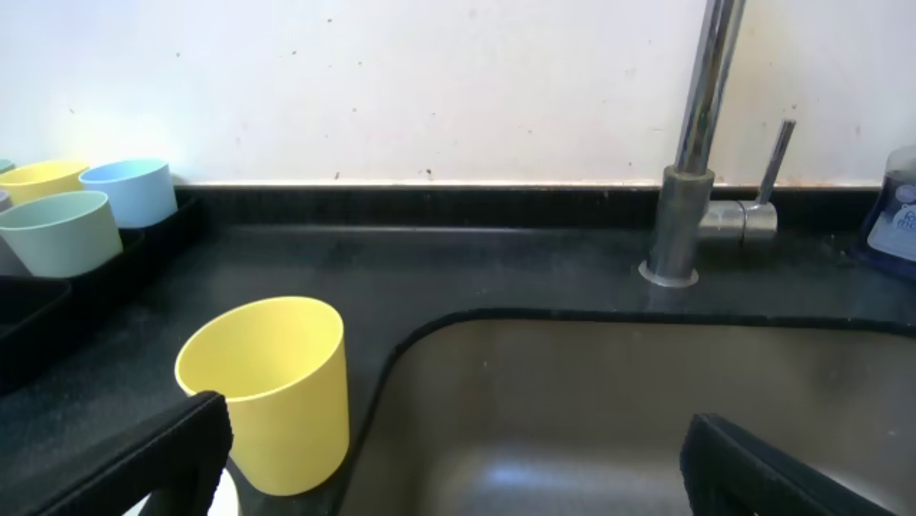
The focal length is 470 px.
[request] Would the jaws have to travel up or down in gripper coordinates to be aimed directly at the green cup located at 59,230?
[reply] You'd move down.
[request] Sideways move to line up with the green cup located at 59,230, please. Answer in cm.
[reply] 30.7 centimetres to the left, more or less.
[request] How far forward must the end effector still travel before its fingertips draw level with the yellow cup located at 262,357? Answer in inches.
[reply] Estimated 5.1 inches.
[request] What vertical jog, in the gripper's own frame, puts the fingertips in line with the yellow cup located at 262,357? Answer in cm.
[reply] You'd move 9.2 centimetres down.
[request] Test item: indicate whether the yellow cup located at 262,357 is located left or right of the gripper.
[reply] The answer is left.
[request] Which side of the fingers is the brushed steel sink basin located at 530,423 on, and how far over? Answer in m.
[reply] Probably 0.058 metres to the right.
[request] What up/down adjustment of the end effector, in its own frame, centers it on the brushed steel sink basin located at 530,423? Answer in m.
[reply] It's 0.228 metres down in the gripper's frame.
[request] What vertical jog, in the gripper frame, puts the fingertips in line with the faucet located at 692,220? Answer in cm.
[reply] It's 6.8 centimetres down.
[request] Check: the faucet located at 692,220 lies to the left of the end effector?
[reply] no
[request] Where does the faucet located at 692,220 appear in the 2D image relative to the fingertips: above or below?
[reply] In the 2D image, the faucet located at 692,220 is above the fingertips.
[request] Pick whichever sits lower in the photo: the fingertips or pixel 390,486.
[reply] In the photo, pixel 390,486 appears lower than the fingertips.
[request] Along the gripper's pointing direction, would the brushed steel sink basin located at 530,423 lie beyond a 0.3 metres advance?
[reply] no
